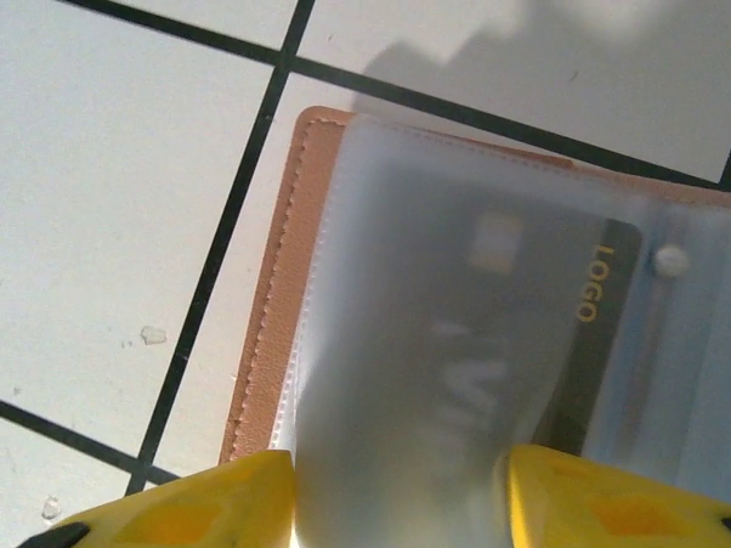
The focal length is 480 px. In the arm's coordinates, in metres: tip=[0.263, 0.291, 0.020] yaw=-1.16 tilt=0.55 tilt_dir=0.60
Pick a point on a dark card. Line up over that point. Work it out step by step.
Dark card: pixel (595, 317)
Spot straight below the gripper: (401, 466)
Offset right in the image ≈ 0.039 m
Offset up in the image ≈ 0.030 m
Image right, in the arm's axes = (cos(yaw), sin(yaw)) = (cos(-1.16), sin(-1.16)) = (0.399, -0.917)
Image up, in the arm's axes = (-sin(yaw), cos(yaw)) = (0.917, 0.399)
Move = offset right × image right + offset up × image up = 0.039 × (0.399, -0.917) + 0.030 × (0.917, 0.399) = (0.043, -0.024) m
Target = tip + move = (0.263, 0.291) + (0.043, -0.024) = (0.306, 0.267) m
Length of the move = √(0.043² + (-0.024)²) = 0.049 m
Lined up already (within 0.02 m)? 0.049 ≥ 0.02, so no
